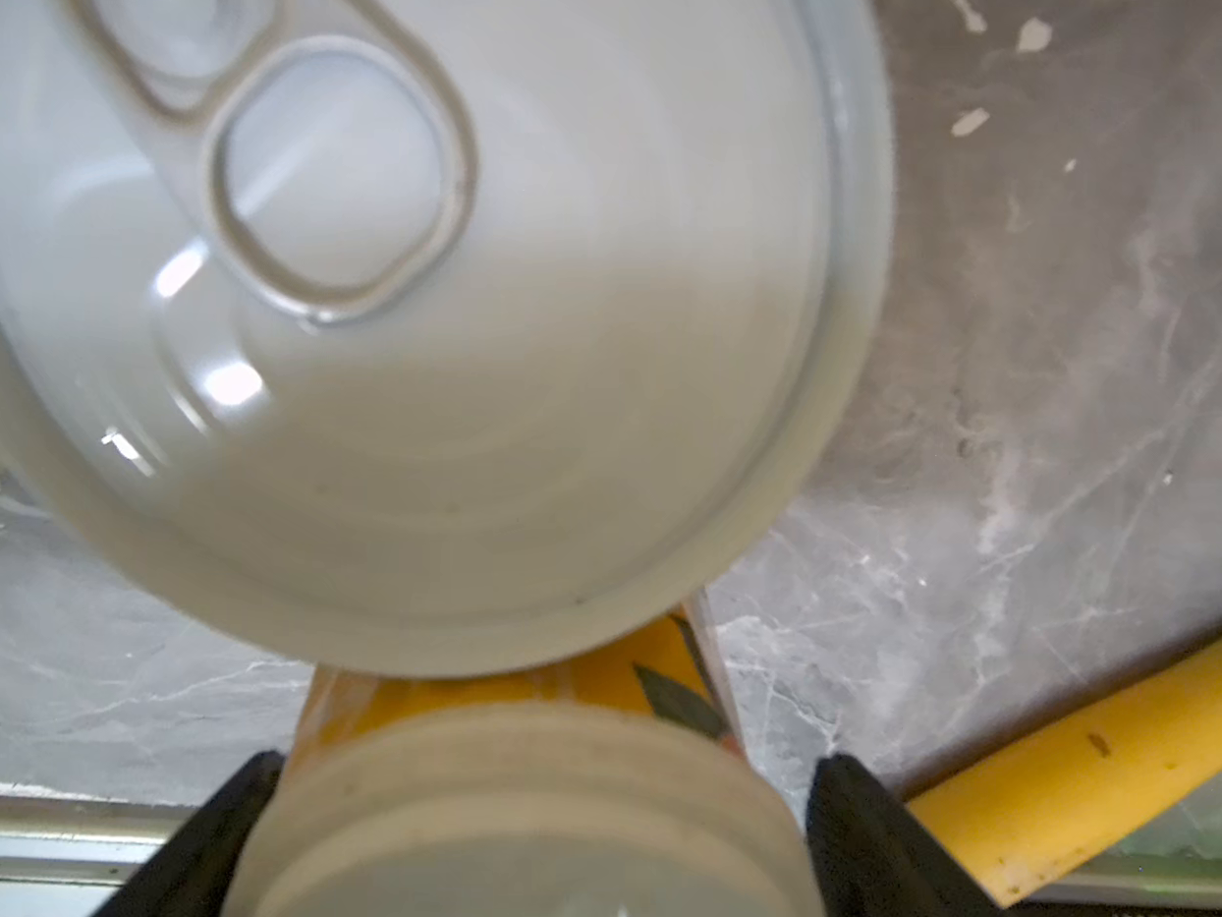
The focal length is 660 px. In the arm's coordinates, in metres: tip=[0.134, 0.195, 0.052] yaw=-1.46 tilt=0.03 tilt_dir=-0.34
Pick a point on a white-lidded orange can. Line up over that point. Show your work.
White-lidded orange can: pixel (522, 862)
Where the gripper would land: (545, 562)
Error right in the image ≈ -0.003 m
Error up in the image ≈ 0.026 m, ignoring height (the point only appears below the landing spot because of the viewpoint)
Image right, in the arm's axes = (cos(yaw), sin(yaw)) = (cos(-1.46), sin(-1.46)) = (0.111, -0.994)
Image up, in the arm's axes = (-sin(yaw), cos(yaw)) = (0.994, 0.111)
Move = error right × image right + error up × image up = -0.003 × (0.111, -0.994) + 0.026 × (0.994, 0.111) = (0.026, 0.006) m
New position = tip + move = (0.134, 0.195) + (0.026, 0.006) = (0.160, 0.201) m
Distance to move = √(0.026² + 0.006²) = 0.027 m
Already lined up (within 0.02 m)? 0.027 ≥ 0.02, so no
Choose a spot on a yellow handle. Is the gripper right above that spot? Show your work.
Yellow handle: pixel (1111, 739)
Where the gripper would land: (545, 562)
Error right in the image ≈ 0.127 m
Error up in the image ≈ -0.039 m
Image right, in the arm's axes = (cos(yaw), sin(yaw)) = (cos(-1.46), sin(-1.46)) = (0.111, -0.994)
Image up, in the arm's axes = (-sin(yaw), cos(yaw)) = (0.994, 0.111)
Move = error right × image right + error up × image up = 0.127 × (0.111, -0.994) + (-0.039) × (0.994, 0.111) = (-0.025, -0.131) m
New position = tip + move = (0.134, 0.195) + (-0.025, -0.131) = (0.109, 0.064) m
Distance to move = √((-0.025)² + (-0.131)²) = 0.133 m
Lined up (within 0.02 m)? 0.133 ≥ 0.02, so no
